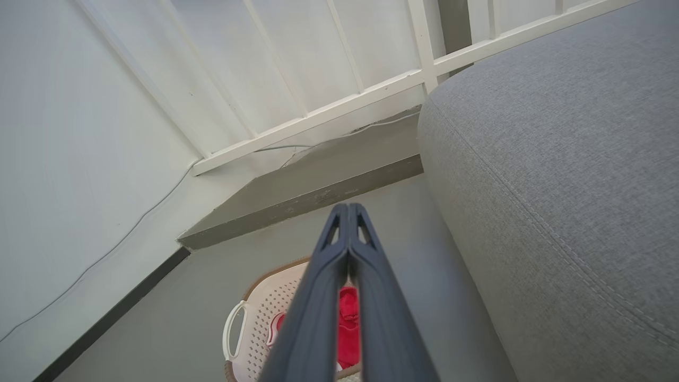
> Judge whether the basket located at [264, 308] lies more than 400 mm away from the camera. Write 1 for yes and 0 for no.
1
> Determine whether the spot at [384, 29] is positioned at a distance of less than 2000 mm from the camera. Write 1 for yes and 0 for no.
1
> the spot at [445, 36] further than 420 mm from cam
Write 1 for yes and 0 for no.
1
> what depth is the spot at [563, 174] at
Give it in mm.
224
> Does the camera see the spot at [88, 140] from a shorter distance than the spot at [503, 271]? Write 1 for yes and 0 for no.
0
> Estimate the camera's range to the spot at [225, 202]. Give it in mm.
1044
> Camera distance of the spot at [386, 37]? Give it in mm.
927
